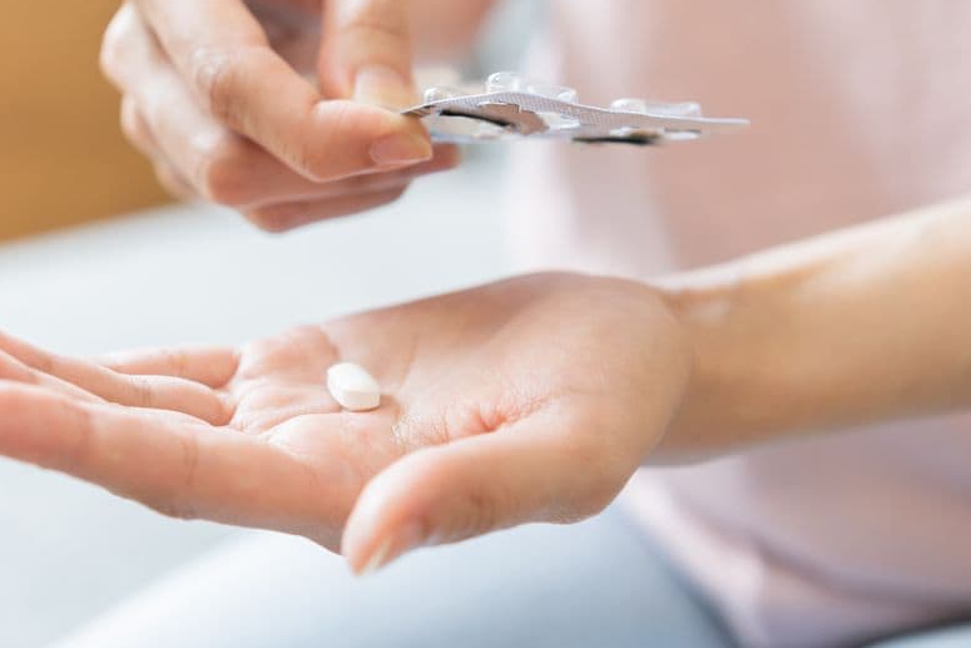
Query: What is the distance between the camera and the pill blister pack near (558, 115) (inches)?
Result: around 15.8 inches
